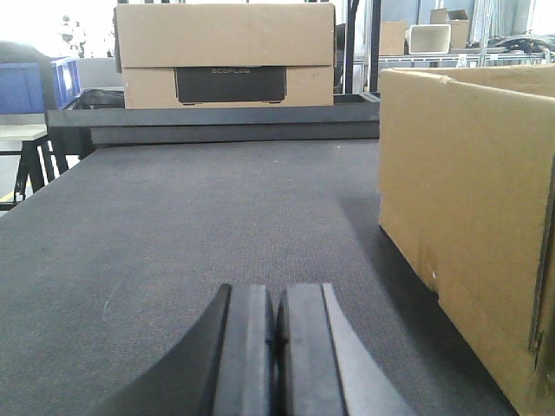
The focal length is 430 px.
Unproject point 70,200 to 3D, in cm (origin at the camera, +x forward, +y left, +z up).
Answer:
(65.7, 29.9, -1.8)

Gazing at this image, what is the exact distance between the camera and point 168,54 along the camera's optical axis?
38.51 inches

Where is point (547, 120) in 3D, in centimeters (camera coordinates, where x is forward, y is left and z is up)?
(20.9, -13.7, 3.3)

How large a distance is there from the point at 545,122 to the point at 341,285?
9.57 inches

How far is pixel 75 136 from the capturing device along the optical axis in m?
1.03

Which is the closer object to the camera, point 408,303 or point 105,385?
point 105,385

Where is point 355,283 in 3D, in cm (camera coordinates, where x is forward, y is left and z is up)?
(41.0, -8.5, -9.1)

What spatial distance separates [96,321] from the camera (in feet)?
1.19

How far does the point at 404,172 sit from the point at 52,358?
1.130 feet

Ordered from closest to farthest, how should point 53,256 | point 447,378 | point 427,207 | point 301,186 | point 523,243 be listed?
point 523,243 < point 447,378 < point 427,207 < point 53,256 < point 301,186

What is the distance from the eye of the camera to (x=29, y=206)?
64.0 cm

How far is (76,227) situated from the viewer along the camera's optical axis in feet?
1.83

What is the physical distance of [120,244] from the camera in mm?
505

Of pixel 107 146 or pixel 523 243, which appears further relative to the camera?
pixel 107 146

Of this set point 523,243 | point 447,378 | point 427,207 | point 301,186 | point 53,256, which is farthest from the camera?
point 301,186

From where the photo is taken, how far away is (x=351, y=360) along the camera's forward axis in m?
0.08

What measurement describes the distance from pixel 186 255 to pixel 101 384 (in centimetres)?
19.0

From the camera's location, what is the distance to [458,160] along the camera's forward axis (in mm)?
304

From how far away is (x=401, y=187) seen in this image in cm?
43.8

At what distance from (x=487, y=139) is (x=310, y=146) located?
0.67 meters

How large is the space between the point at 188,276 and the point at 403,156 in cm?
24.5

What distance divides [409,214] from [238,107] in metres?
0.64

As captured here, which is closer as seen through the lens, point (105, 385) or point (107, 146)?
point (105, 385)
